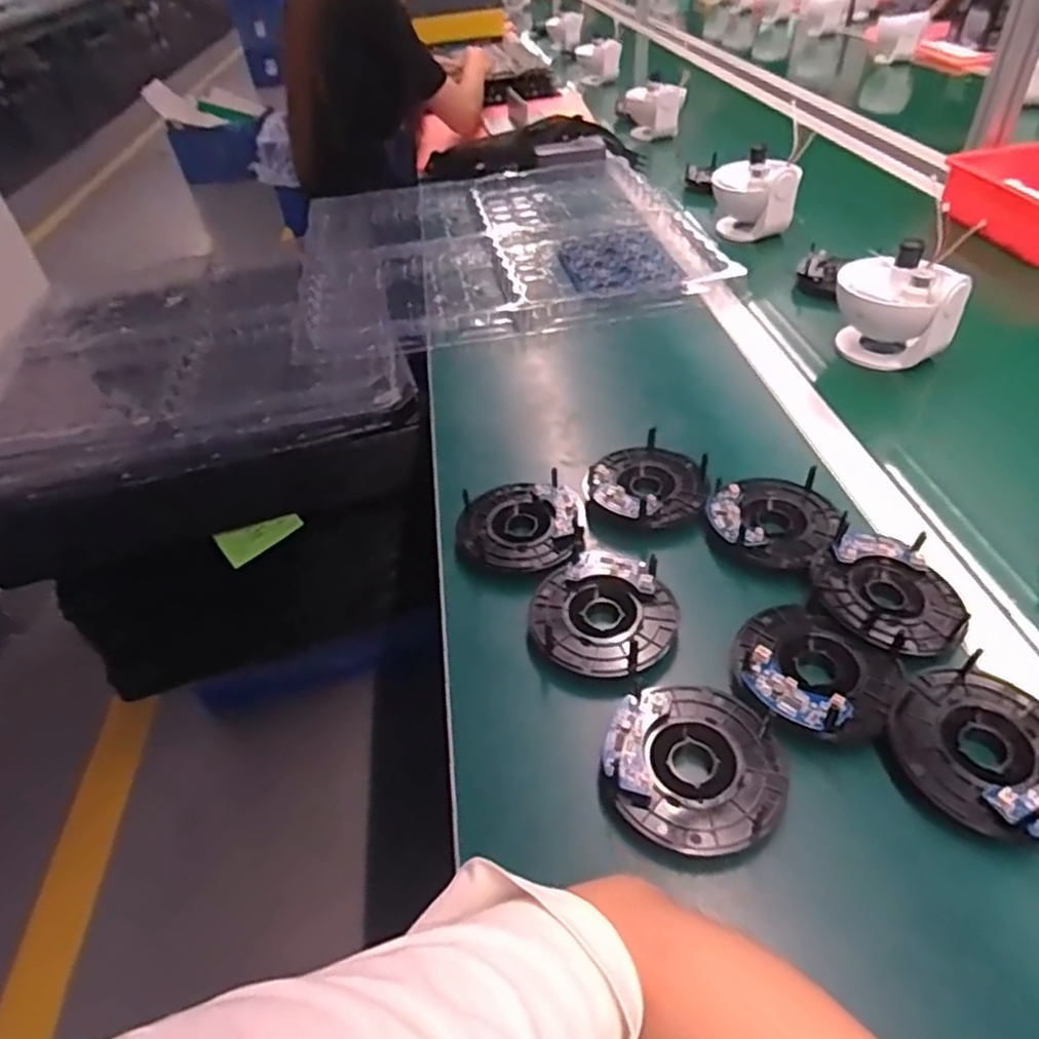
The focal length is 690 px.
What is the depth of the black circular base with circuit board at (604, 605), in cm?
48.8
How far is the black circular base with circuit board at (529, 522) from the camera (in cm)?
55.7
